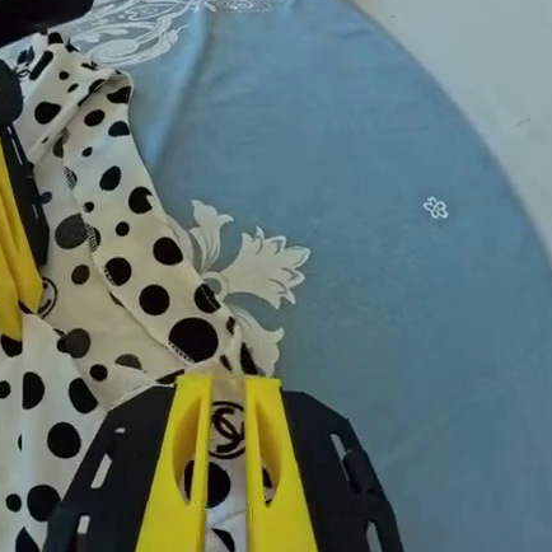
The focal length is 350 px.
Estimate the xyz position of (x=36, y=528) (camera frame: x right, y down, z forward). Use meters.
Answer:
(-0.152, 0.150, 0.150)

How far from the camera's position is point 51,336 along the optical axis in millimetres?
202

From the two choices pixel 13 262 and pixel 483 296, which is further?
pixel 483 296

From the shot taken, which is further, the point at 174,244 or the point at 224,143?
the point at 224,143

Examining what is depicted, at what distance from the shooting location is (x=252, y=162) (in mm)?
317

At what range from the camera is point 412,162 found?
361 millimetres

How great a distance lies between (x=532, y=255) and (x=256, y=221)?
1.004ft

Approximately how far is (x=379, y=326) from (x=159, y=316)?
16.5 cm

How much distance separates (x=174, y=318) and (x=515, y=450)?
313mm

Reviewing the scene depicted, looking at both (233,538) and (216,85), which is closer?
(233,538)

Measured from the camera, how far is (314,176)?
0.323 metres

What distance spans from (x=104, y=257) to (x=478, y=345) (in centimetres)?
31.4

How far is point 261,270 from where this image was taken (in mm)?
272

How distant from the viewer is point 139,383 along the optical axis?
0.214 meters

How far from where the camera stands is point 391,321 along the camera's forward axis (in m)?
0.277

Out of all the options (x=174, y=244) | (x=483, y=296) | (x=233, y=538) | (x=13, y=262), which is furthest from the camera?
(x=483, y=296)

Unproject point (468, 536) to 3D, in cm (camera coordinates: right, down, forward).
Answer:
(17.0, 19.6, 21.8)

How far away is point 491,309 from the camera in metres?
0.307

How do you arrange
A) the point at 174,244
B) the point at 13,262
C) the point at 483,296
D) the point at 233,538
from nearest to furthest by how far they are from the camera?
the point at 233,538, the point at 13,262, the point at 174,244, the point at 483,296

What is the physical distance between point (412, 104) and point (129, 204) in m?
0.348

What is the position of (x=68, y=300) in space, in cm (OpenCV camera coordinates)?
(-14.9, 1.1, 23.1)

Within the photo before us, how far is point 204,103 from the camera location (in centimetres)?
34.0

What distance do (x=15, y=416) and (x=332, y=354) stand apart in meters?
0.232
